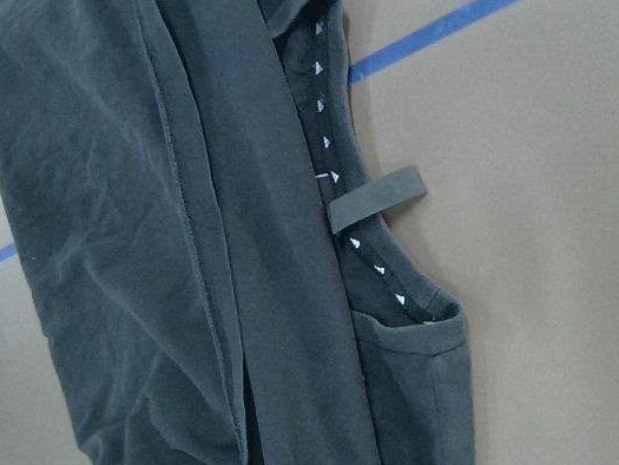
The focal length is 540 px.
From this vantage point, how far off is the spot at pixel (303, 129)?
30.5 cm
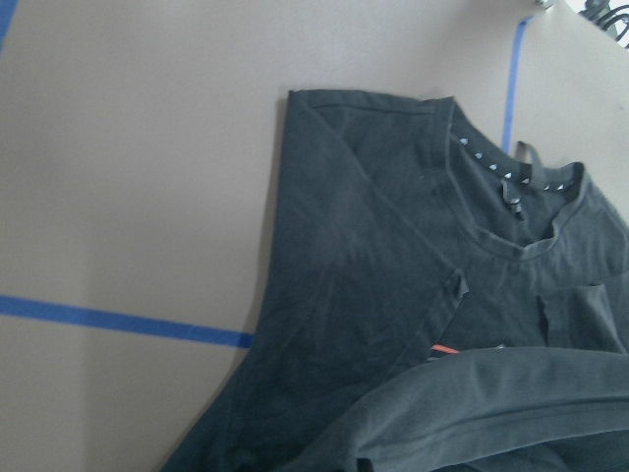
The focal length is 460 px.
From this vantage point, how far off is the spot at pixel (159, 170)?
28.8 cm
